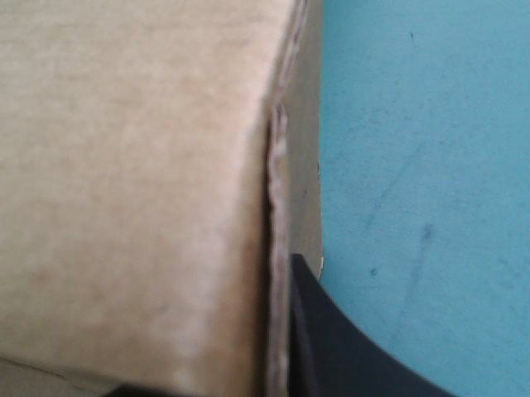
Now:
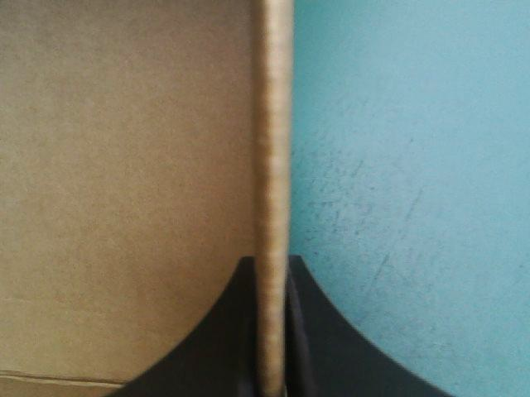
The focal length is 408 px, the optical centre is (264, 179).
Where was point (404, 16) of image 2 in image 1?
out of view
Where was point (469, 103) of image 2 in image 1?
out of view
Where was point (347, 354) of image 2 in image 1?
on the gripper
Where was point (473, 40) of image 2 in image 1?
out of view
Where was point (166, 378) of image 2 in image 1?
on the gripper
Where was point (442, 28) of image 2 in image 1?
out of view
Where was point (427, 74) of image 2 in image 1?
out of view
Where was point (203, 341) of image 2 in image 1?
on the gripper
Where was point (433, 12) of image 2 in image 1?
out of view
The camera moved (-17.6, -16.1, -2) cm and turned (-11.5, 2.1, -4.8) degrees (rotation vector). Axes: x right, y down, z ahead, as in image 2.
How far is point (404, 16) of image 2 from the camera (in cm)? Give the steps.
Match in image 1: out of view, so can't triangulate
Estimated depth ≈ 31.0 cm
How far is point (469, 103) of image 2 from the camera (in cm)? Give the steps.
Match in image 1: out of view, so can't triangulate
Estimated depth ≈ 30.5 cm
